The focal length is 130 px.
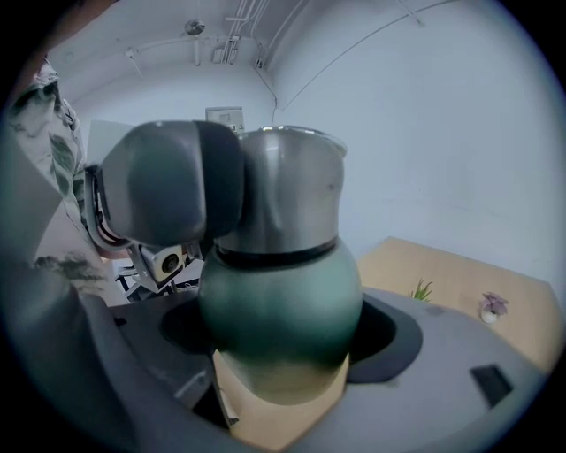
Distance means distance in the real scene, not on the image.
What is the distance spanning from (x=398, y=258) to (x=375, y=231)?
0.39 meters

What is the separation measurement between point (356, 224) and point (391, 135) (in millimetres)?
670

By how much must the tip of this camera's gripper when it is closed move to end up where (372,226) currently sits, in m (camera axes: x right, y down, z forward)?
(0.645, -0.034, 0.759)

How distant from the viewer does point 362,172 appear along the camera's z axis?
2.753 feet

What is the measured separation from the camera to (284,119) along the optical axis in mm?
1440

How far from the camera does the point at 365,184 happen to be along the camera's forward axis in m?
0.84

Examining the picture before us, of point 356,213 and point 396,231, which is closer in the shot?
point 396,231

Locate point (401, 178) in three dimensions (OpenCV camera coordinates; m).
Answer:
(0.685, -0.269, 0.610)

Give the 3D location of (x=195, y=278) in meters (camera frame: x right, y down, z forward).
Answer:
(-1.295, 0.781, 1.648)

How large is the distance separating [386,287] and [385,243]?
0.38 meters

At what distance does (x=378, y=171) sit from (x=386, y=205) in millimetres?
231

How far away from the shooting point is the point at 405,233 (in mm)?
655

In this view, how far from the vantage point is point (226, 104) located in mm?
1293

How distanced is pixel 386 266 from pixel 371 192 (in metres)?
0.55

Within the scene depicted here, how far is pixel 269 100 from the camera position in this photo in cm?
146.4

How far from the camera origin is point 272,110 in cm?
152.2

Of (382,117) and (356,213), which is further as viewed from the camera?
(356,213)

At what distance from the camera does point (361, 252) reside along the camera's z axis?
99.3 cm

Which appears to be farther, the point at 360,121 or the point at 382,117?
the point at 360,121

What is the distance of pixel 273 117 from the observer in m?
1.55

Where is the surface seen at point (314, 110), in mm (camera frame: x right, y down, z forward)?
(281, -1076, 1018)

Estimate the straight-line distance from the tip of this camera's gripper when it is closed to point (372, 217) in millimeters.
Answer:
984

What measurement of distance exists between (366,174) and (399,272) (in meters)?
0.68
